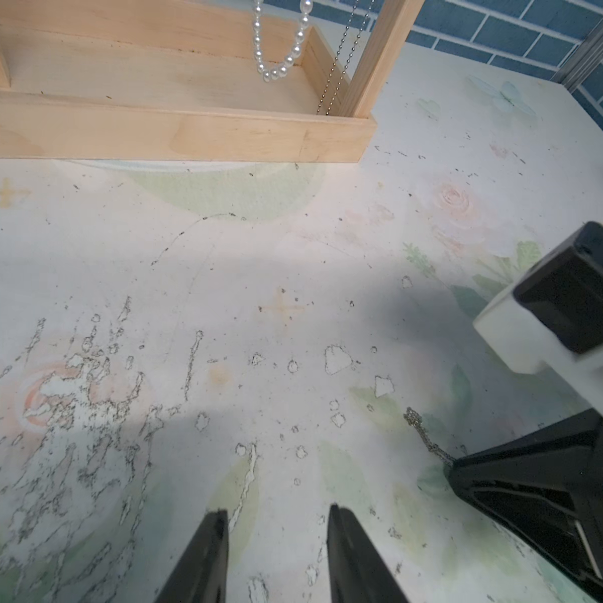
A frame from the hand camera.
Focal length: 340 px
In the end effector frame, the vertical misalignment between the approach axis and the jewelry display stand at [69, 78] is 12.9 centimetres up.
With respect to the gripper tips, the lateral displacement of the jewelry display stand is 16.1 centimetres to the left.
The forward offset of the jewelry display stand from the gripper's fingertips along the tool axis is 25.2 centimetres.
